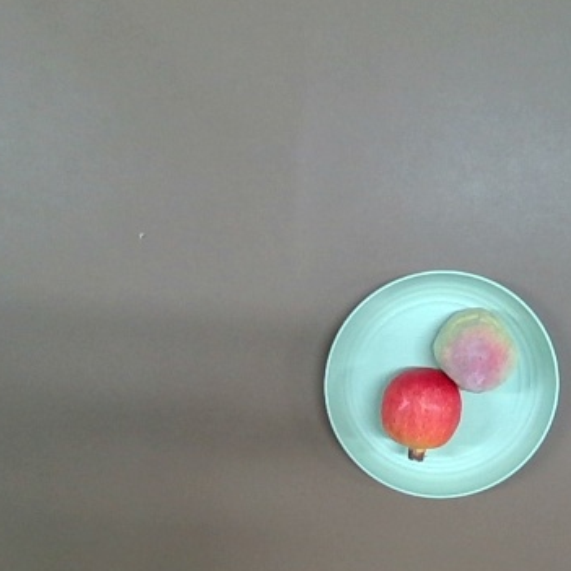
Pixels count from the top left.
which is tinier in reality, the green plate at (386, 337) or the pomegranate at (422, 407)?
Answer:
pomegranate
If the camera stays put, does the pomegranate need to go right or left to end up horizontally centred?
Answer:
left
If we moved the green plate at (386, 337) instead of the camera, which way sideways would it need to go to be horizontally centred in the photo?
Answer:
left
